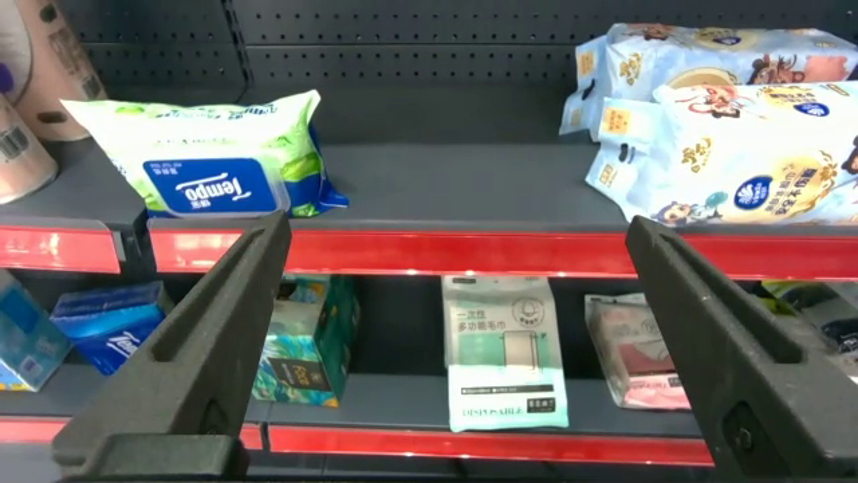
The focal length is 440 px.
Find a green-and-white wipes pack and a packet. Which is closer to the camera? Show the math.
Green-and-white wipes pack: at (502, 344), depth ≈ 64.6 cm
Packet: at (216, 161), depth ≈ 33.7 cm
Depths: 33.7 < 64.6
Answer: packet
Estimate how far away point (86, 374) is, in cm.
72.5
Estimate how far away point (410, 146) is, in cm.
47.1
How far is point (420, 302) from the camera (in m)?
0.79
